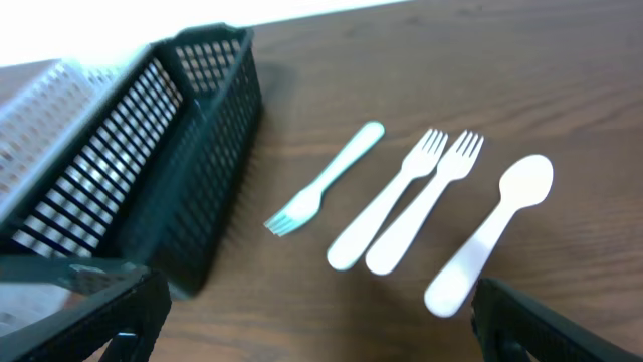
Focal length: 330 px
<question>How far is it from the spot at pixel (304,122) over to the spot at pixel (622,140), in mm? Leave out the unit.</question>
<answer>291</answer>
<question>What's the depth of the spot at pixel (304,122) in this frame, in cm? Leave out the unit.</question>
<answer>36.7</answer>
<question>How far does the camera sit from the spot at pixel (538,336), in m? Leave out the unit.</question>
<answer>0.070</answer>
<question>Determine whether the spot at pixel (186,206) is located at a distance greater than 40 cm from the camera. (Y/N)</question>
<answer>N.</answer>
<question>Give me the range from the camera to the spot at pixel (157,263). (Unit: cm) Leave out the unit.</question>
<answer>18.7</answer>
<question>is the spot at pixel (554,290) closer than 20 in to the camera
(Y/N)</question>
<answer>Y.</answer>
